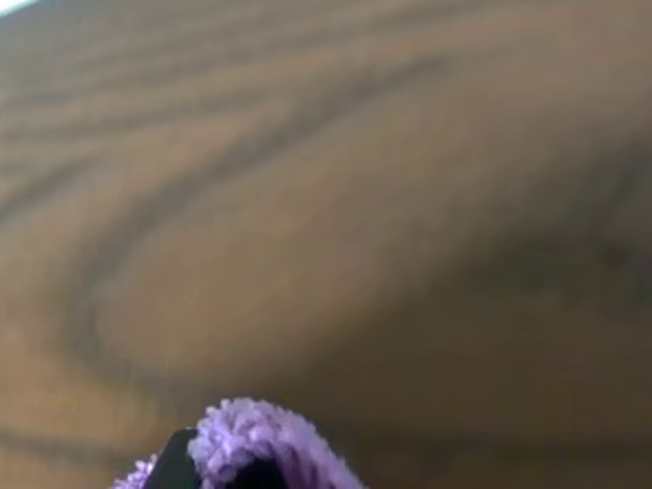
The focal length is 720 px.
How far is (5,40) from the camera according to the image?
21.1 cm

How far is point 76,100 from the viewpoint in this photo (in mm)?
188

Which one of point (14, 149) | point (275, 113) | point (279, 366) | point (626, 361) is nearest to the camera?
point (626, 361)

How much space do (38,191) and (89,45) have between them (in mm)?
45

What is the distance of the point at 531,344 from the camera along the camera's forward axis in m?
0.125

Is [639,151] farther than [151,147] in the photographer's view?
No

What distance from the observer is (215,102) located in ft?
0.551

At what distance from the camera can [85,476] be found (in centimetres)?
14.8

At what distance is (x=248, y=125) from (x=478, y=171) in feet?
0.174

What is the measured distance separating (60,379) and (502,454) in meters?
0.097

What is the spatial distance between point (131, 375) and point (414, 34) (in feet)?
0.308

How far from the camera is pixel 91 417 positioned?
0.501 feet

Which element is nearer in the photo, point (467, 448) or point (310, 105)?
point (467, 448)

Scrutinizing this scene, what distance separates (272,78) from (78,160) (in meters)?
0.057

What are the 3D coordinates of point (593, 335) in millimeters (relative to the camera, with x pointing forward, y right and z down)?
(122, 41, 14)

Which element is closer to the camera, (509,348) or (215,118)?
(509,348)

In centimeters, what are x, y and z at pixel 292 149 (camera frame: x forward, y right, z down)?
(15.5, -0.8, -2.1)

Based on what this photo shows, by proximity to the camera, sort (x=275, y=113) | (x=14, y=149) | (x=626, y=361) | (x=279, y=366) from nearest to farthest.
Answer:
(x=626, y=361) < (x=279, y=366) < (x=275, y=113) < (x=14, y=149)

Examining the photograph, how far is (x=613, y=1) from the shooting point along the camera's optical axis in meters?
0.138

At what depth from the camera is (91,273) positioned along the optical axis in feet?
0.544

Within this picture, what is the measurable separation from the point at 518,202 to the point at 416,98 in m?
0.030

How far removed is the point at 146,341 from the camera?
0.154m

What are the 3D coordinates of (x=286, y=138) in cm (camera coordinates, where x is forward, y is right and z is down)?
(15.7, -0.9, -2.3)
